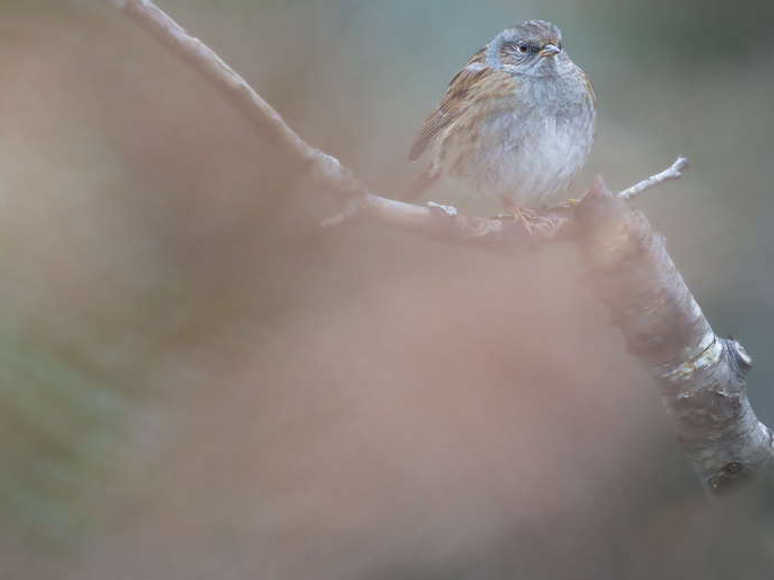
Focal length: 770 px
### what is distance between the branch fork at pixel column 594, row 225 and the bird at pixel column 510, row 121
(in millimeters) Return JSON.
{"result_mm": 114}

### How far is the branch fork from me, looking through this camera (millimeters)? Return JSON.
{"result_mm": 323}

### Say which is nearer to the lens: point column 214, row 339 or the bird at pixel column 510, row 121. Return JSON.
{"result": "point column 214, row 339"}

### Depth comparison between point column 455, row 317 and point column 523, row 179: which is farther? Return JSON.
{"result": "point column 523, row 179"}

